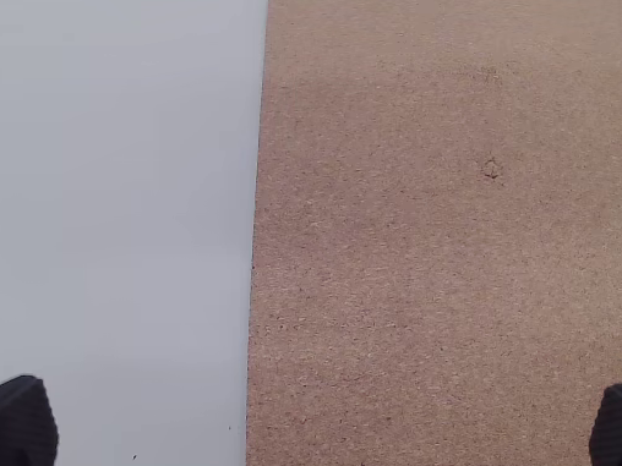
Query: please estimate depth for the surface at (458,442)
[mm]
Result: About 264 mm.
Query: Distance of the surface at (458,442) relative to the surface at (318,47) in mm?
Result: Looks like 244 mm.
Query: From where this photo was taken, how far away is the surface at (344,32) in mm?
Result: Looks like 400 mm.
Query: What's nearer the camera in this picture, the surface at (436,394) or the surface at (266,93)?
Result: Looks like the surface at (436,394).
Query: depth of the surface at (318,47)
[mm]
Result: Estimated at 394 mm.
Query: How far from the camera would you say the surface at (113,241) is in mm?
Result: It's 331 mm away.
